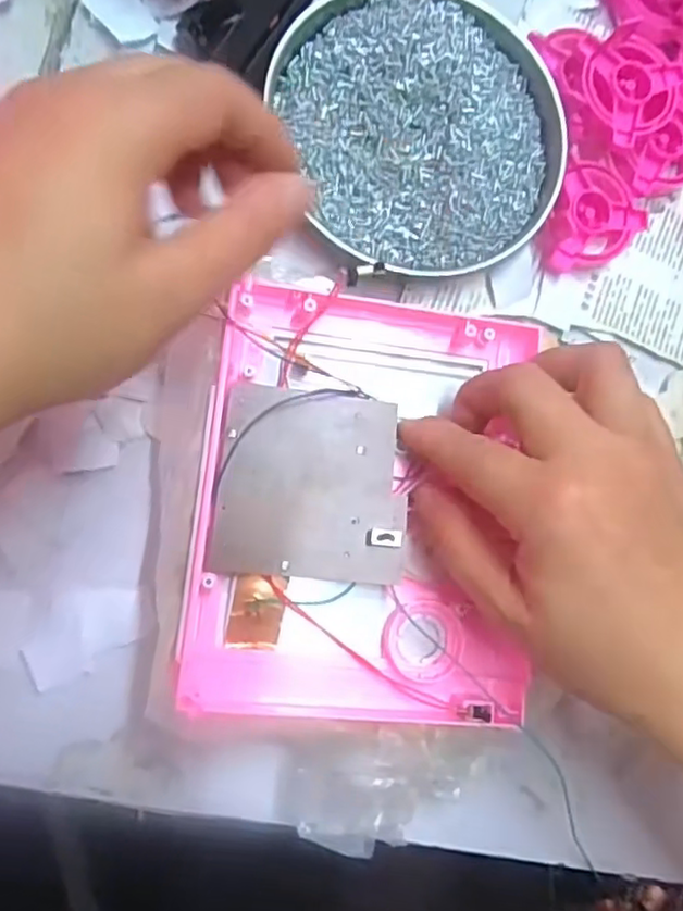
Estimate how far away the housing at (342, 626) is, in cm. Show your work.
Edge pixels: (356, 297), (356, 722)
Physical span ≈ 16.9 cm
Apparent span = 722 - 297 = 425 px
Focal length ≈ 720 px
Distance from the camera = focal length × physical span / apparent span = 720 × 16.9 / 425 = 28.6 cm
